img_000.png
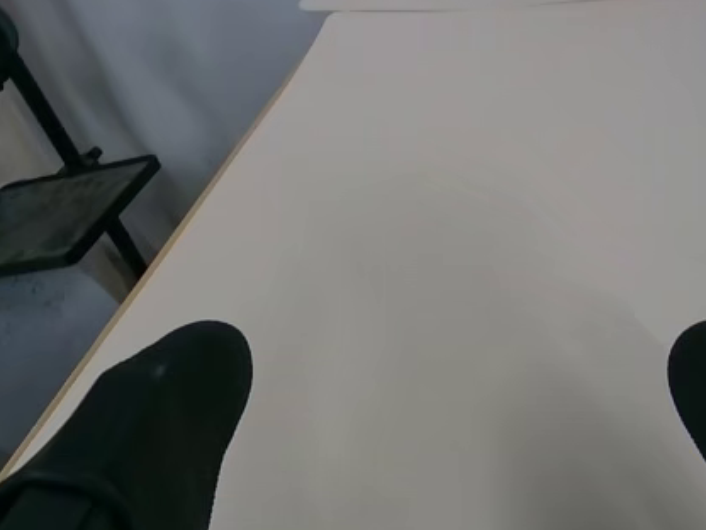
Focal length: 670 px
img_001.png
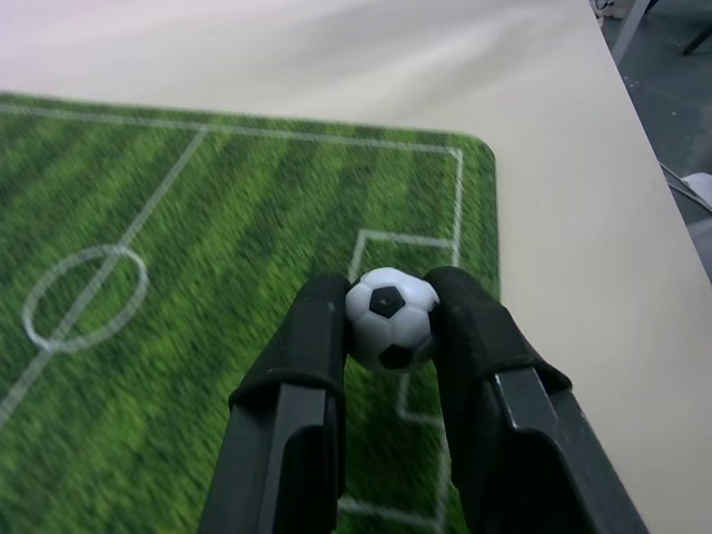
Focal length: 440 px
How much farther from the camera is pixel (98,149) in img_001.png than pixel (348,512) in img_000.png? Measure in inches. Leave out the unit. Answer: 1.3
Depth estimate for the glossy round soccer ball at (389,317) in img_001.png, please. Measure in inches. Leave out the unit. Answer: 3.3
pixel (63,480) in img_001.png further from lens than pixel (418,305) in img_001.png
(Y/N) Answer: Y
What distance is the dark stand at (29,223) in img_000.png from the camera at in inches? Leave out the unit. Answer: 34.9
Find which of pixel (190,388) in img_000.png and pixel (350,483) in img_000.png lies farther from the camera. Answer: pixel (350,483) in img_000.png
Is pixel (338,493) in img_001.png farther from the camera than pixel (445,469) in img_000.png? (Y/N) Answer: N
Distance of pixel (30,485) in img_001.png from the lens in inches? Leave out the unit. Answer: 4.1
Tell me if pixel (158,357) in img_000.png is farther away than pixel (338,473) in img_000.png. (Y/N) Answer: N
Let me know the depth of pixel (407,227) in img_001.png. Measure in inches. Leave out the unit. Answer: 6.1
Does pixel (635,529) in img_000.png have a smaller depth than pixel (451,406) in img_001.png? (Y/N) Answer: N
